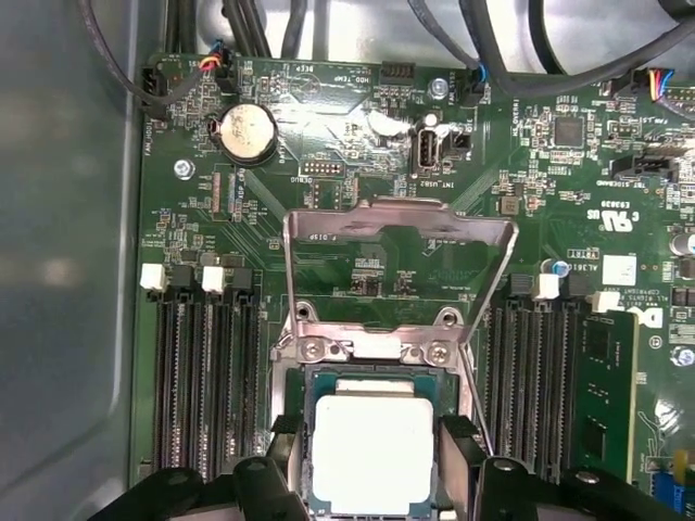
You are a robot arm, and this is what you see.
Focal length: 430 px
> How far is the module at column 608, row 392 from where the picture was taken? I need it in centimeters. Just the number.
14.3
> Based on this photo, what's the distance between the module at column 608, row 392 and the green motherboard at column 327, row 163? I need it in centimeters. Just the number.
12.7
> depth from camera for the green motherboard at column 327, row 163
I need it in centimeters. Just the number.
16.4
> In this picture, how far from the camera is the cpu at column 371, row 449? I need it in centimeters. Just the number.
15.4
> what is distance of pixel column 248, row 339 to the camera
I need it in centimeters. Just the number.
16.0
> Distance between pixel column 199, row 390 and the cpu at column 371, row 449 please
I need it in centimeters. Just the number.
6.7
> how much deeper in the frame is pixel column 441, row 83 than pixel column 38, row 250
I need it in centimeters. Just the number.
5.2
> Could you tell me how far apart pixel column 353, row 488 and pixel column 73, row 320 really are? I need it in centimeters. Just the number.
11.0
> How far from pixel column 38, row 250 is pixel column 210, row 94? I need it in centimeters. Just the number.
8.4
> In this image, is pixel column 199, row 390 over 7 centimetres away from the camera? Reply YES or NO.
YES
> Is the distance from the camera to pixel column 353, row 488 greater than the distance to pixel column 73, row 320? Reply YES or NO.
YES
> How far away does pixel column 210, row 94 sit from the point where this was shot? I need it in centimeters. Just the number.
16.2
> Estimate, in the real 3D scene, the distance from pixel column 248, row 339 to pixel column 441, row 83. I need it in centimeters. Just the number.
12.2
